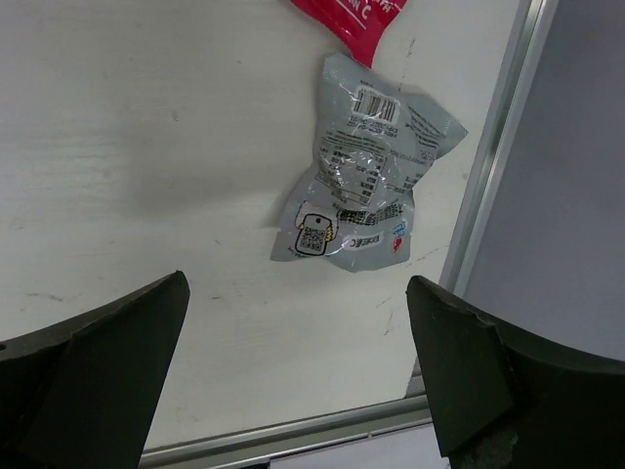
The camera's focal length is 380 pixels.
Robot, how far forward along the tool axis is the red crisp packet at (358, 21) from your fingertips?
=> About 8.9 cm
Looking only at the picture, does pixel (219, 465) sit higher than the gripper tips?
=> No
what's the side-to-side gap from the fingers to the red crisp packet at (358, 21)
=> 2.5 cm right
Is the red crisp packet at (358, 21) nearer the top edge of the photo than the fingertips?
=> Yes
